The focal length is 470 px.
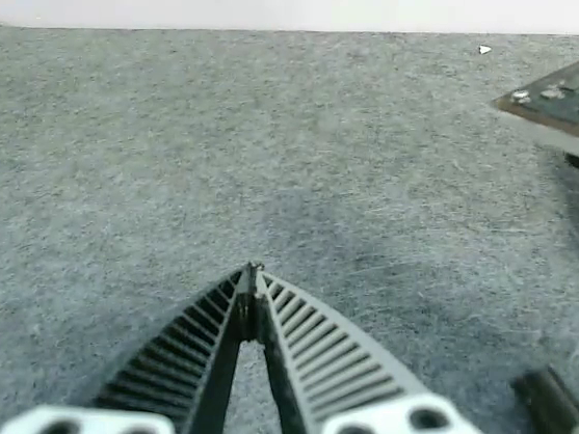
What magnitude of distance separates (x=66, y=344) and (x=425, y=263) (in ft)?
0.59

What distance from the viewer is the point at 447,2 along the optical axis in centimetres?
40.2

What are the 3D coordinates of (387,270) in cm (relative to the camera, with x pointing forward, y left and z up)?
(24.0, -5.0, -2.7)

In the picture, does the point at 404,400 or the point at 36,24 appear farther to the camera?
the point at 36,24

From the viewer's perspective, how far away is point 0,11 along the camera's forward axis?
488 mm

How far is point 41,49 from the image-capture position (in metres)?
0.45

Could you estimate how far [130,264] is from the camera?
0.832 feet

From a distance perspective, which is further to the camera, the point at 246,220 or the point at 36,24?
the point at 36,24

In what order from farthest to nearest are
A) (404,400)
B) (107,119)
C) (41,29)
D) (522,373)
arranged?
(41,29), (107,119), (522,373), (404,400)

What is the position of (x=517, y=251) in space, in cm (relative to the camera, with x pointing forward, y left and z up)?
(24.3, -11.6, -1.8)

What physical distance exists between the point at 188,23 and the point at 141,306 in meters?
0.33

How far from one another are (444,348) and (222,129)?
211 mm

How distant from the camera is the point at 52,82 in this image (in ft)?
1.32

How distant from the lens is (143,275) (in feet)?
0.81

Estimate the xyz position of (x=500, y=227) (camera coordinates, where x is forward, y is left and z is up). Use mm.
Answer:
(255, -113, -6)

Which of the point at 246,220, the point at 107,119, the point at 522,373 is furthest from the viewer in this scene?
the point at 107,119

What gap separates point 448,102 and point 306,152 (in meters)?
0.12

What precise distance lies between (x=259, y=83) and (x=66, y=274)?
0.21 metres

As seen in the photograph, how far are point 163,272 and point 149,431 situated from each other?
0.18 meters

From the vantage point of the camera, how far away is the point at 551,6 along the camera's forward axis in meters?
0.39

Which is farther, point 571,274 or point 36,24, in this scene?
point 36,24

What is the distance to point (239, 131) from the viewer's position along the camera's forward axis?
0.33 metres

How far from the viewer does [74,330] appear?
0.745ft
